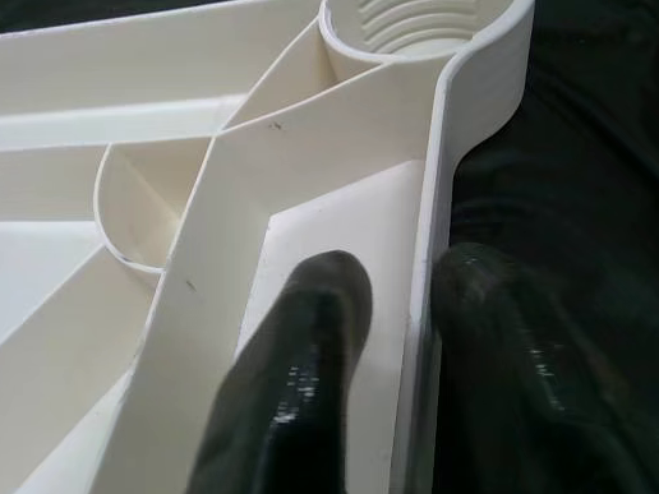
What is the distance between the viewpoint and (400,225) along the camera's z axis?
0.487 ft

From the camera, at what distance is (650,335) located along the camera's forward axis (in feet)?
0.385

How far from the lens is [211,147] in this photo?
14.8 cm

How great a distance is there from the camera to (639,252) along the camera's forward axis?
0.431 feet

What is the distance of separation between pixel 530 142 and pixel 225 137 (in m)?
0.093

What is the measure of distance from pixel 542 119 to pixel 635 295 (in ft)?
0.215

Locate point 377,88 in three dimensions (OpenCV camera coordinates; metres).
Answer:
(0.013, -0.043, 0.140)

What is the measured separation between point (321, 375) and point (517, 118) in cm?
13.2

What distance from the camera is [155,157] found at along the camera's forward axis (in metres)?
0.161

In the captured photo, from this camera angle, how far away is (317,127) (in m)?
0.150

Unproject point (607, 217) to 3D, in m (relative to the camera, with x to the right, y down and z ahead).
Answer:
(0.077, -0.008, 0.139)

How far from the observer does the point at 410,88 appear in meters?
0.139

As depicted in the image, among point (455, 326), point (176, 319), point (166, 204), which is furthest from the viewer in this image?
point (166, 204)

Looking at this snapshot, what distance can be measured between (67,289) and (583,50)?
181 mm

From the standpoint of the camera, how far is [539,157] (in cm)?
15.4

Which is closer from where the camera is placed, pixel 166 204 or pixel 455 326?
pixel 455 326

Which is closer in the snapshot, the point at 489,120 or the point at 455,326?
the point at 455,326

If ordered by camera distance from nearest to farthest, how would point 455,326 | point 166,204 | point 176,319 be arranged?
point 455,326 → point 176,319 → point 166,204

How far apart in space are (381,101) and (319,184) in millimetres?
35

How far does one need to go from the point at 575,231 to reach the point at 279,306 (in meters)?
0.095

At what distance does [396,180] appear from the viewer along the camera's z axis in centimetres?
15.8

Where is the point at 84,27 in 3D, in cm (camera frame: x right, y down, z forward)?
(-9.5, -8.5, 20.3)

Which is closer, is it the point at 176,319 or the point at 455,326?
the point at 455,326
